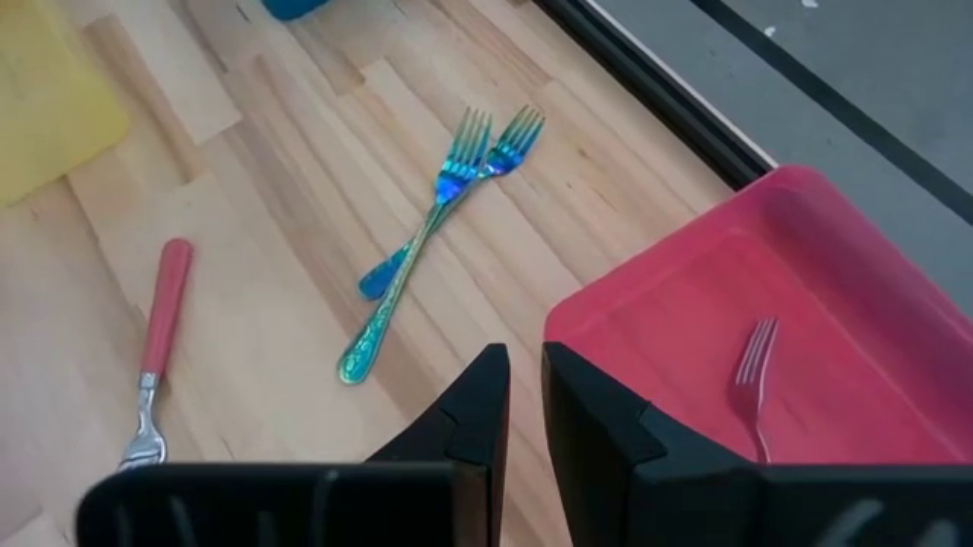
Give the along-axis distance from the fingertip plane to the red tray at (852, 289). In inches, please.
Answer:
About 6.9 in, forward only.
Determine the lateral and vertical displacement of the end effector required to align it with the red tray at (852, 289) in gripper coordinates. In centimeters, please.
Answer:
You'd move 21.0 cm right and 5.4 cm down.
